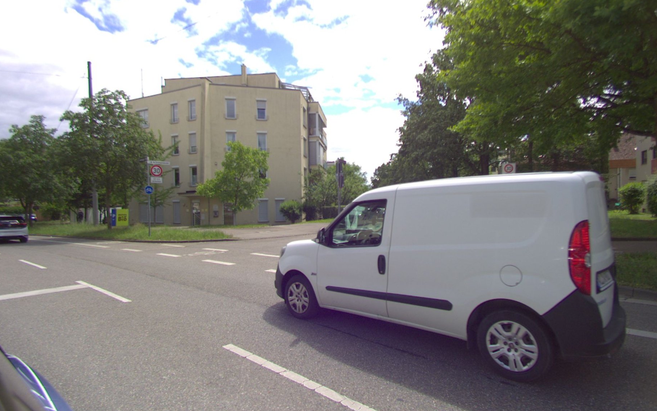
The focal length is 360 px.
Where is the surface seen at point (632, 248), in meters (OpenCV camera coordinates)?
(2.15, 0.30, 2.57)

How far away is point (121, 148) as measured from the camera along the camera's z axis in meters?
20.6

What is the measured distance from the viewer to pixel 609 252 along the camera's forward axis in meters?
2.65

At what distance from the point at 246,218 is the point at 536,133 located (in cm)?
2711

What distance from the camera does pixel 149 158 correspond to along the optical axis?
2209cm

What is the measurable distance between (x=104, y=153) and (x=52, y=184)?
12.2 m

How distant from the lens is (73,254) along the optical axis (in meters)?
13.4

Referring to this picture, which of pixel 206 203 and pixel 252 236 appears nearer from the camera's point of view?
pixel 252 236

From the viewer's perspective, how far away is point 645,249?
8.26ft

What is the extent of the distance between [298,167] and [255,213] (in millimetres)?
5793

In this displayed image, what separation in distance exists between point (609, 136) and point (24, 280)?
1452 cm

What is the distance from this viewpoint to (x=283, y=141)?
109 ft

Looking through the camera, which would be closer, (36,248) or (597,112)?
(597,112)

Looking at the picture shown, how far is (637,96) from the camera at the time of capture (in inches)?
307

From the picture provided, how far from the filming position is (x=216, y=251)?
13.1 meters

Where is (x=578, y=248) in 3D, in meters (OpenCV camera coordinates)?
(1.93, 0.32, 2.79)

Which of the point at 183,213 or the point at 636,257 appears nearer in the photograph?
the point at 636,257

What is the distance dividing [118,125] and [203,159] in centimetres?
865

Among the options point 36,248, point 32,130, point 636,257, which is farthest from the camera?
point 32,130

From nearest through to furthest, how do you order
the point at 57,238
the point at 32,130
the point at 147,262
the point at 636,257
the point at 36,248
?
the point at 636,257 → the point at 147,262 → the point at 36,248 → the point at 57,238 → the point at 32,130

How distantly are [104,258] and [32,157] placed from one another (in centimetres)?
2449

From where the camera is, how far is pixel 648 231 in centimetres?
253

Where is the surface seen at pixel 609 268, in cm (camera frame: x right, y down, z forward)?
(204, 44, 263)
